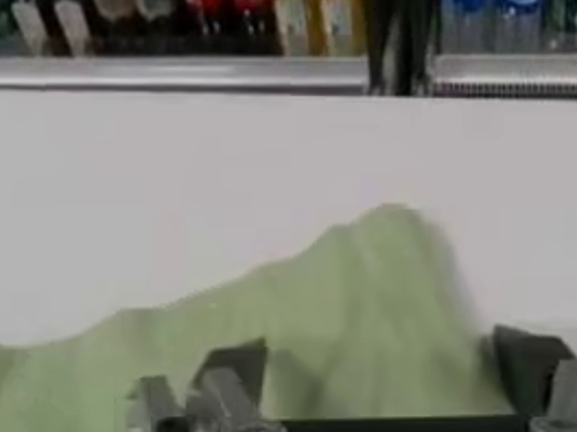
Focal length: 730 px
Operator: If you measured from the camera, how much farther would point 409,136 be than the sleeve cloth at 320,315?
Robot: With the sleeve cloth at 320,315 set to zero depth, point 409,136 sits at 60 millimetres.
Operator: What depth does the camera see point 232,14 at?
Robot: The estimated depth of point 232,14 from the camera is 1114 millimetres.
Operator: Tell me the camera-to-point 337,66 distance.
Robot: In this image, the depth of point 337,66 is roughly 1063 millimetres.
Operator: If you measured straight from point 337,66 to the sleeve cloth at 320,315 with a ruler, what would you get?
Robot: Going straight from point 337,66 to the sleeve cloth at 320,315 covers 862 millimetres.
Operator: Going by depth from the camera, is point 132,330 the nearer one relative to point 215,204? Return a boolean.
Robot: True
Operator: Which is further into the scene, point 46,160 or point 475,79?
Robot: Between point 46,160 and point 475,79, the greater distance from the camera belongs to point 475,79.
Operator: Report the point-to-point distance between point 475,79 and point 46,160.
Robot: In the real scene, point 475,79 and point 46,160 are separated by 786 millimetres, point to point.
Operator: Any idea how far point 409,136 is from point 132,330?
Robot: The distance from point 409,136 to point 132,330 is 136 millimetres.
